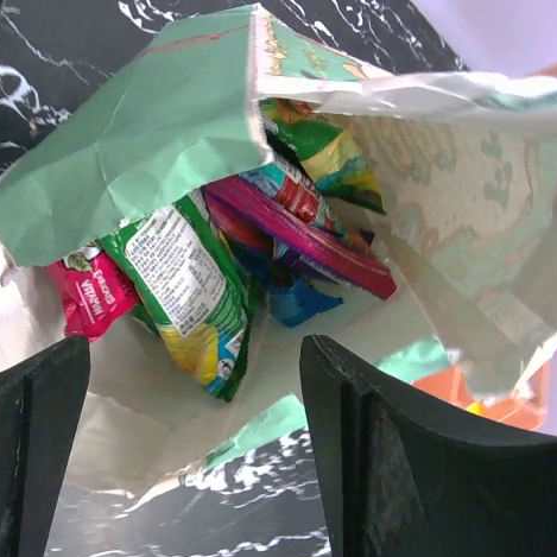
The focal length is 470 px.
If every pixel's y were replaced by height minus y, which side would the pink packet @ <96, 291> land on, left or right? left
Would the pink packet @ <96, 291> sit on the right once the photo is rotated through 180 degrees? yes
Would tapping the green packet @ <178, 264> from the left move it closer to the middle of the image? yes
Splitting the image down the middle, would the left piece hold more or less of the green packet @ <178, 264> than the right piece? more
